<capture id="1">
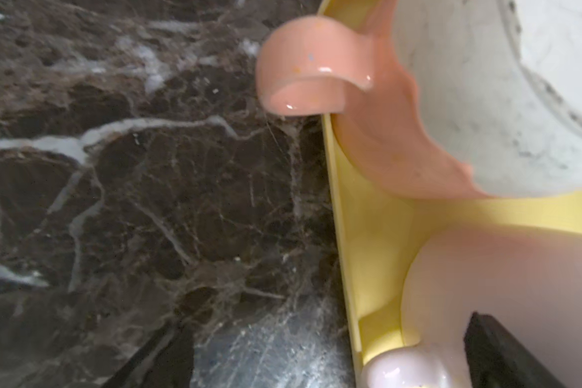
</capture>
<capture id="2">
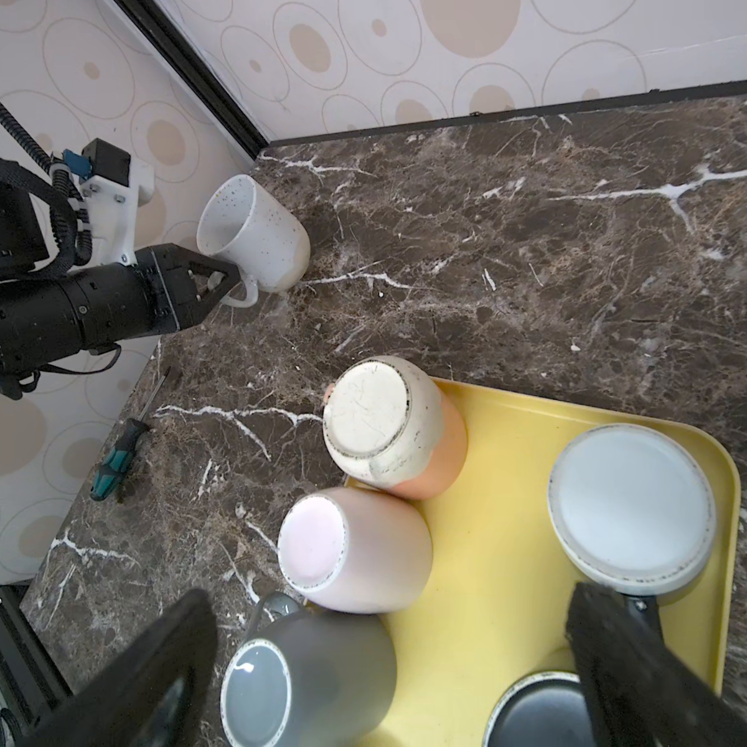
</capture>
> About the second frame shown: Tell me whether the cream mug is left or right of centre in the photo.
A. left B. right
A
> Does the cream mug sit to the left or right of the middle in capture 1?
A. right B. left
A
